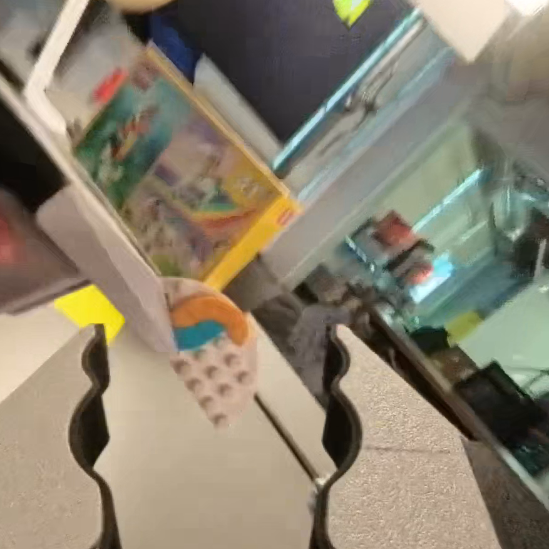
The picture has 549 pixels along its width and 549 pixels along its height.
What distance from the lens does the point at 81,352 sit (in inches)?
4.41

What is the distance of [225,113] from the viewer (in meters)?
4.101

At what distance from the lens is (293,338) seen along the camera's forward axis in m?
2.615

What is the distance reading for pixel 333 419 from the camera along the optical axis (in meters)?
0.103

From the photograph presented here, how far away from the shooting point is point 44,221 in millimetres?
144

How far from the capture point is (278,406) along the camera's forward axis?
0.485 m

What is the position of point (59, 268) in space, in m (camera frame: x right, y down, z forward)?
(-0.068, -0.001, 0.155)

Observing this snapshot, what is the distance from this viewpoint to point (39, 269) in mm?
155

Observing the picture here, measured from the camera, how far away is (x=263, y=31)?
201.7cm

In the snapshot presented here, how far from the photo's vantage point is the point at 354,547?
0.067 metres
